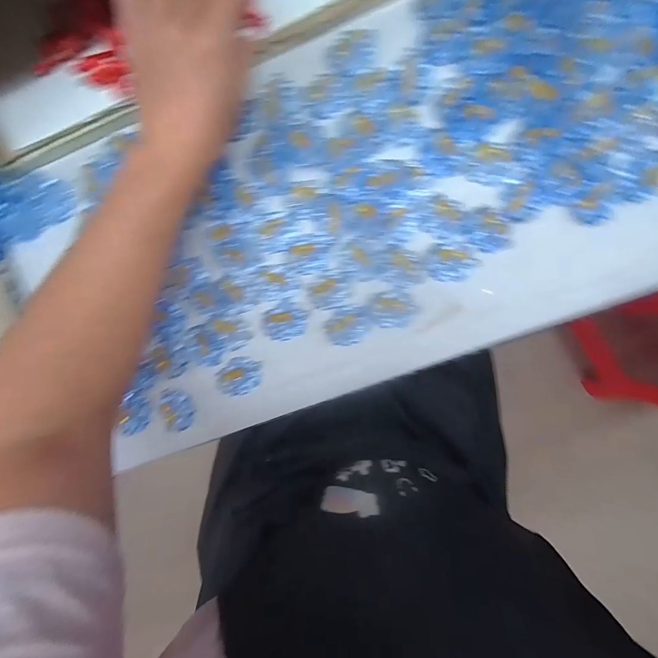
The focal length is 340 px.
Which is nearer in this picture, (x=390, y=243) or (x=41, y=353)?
(x=41, y=353)

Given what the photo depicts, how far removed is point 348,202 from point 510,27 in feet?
0.54

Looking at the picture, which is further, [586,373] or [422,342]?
[586,373]

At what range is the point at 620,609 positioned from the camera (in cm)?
50.4

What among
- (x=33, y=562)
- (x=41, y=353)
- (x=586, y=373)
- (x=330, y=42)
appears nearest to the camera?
(x=33, y=562)

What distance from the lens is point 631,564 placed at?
0.51 metres

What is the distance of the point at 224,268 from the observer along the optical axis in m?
0.28

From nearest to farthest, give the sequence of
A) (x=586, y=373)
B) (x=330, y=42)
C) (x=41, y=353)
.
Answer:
(x=41, y=353) → (x=330, y=42) → (x=586, y=373)

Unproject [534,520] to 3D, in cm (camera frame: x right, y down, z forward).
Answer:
(38.5, 35.9, 63.7)

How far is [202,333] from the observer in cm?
29.1

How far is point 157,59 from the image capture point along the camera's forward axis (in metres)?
0.21

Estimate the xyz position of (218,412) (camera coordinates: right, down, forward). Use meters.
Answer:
(-0.097, 0.074, 0.301)

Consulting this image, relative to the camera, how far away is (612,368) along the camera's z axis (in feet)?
2.84

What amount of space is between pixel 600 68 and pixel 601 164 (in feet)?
0.21

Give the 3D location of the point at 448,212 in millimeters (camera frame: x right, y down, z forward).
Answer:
(94, -91, 268)

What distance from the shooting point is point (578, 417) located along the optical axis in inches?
36.84

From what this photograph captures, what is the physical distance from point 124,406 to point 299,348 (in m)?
0.17

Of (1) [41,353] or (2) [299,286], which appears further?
(2) [299,286]

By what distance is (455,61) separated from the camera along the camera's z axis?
254mm

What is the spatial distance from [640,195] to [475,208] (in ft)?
0.38

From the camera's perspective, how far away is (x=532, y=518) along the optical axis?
64.2 centimetres

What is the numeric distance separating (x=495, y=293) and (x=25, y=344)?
324 millimetres

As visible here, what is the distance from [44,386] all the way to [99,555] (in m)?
0.11
